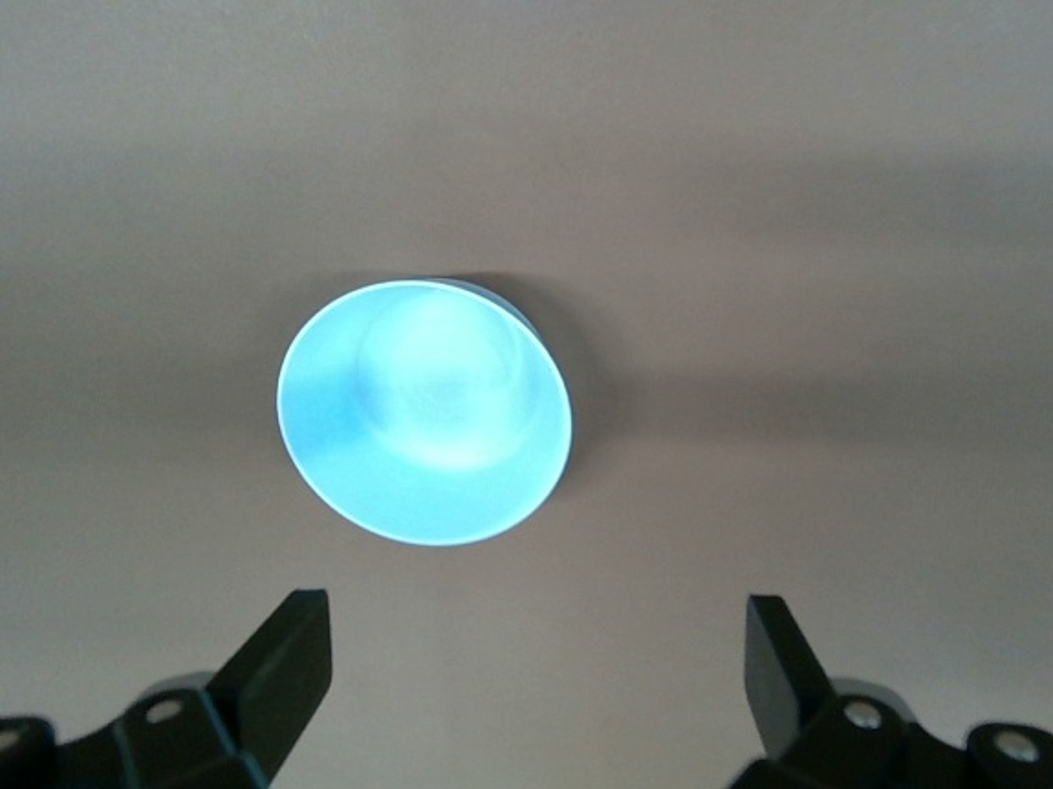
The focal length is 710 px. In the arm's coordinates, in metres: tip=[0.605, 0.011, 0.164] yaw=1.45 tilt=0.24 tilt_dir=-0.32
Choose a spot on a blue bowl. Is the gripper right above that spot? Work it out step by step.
Blue bowl: at (423, 407)
Going straight down, the gripper lands at: (580, 358)
Error right in the image ≈ -0.074 m
Error up in the image ≈ -0.025 m
Image right, in the arm's axes = (cos(yaw), sin(yaw)) = (cos(1.45), sin(1.45)) = (0.121, 0.993)
Image up, in the arm's axes = (-sin(yaw), cos(yaw)) = (-0.993, 0.121)
Move = error right × image right + error up × image up = -0.074 × (0.121, 0.993) + (-0.025) × (-0.993, 0.121) = (0.016, -0.077) m
Goal = tip + move = (0.605, 0.011) + (0.016, -0.077) = (0.621, -0.066) m
Distance to move = √(0.016² + (-0.077)²) = 0.079 m
Lined up (within 0.02 m)? 0.079 ≥ 0.02, so no
